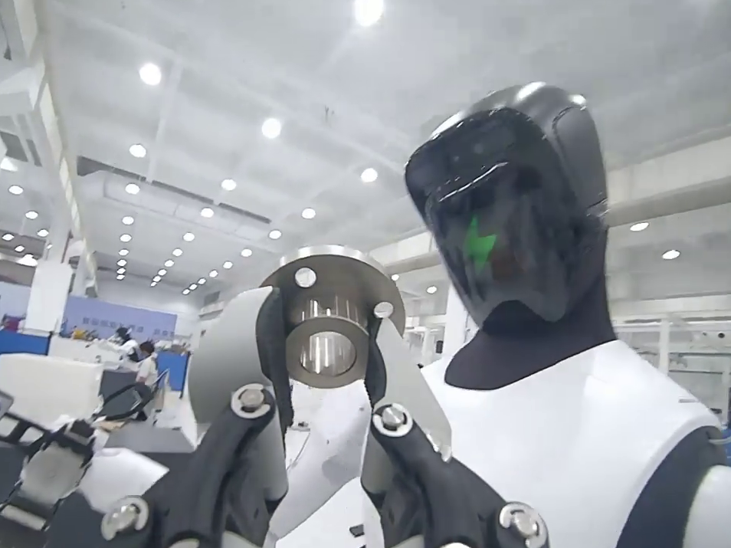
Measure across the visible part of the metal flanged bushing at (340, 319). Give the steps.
Actual size ≈ 5.1 cm
Endpoints: (317, 246), (359, 378)
Size in pixels = √((359 − 317)² + (378 − 246)²) = 139 px
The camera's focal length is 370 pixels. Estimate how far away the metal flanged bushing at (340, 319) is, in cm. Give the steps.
Distance from the camera = focal length × actual size / size in pixels = 370 × 5.1 / 139 = 13.6 cm
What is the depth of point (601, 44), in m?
3.259
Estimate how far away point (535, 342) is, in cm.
35.3
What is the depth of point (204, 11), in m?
3.714
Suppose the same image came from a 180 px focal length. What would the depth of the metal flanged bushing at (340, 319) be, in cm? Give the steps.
Distance from the camera = focal length × actual size / size in pixels = 180 × 5.1 / 139 = 6.6 cm
